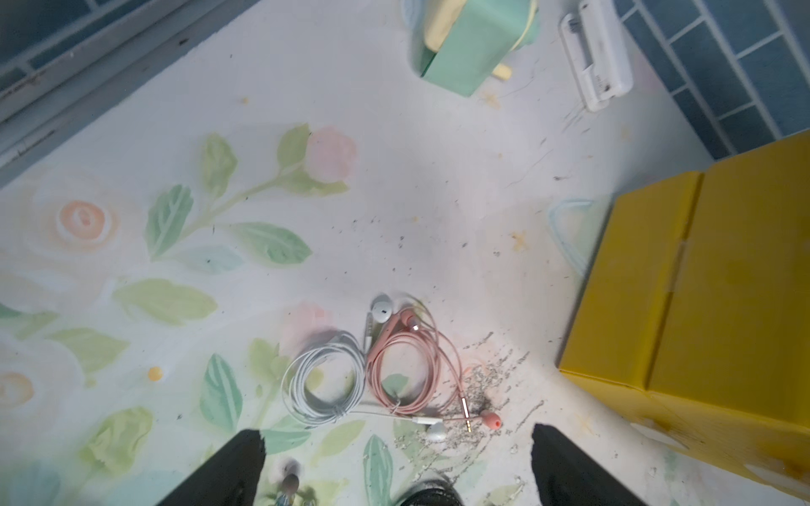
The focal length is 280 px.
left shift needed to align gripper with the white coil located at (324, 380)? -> Yep.
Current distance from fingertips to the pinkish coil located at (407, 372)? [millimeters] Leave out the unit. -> 141
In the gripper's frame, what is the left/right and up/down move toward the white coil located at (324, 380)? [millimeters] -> left by 53 / down by 76
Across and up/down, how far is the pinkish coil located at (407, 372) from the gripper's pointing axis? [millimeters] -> right by 10 / down by 87
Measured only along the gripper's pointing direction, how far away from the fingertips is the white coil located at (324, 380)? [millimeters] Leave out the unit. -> 92
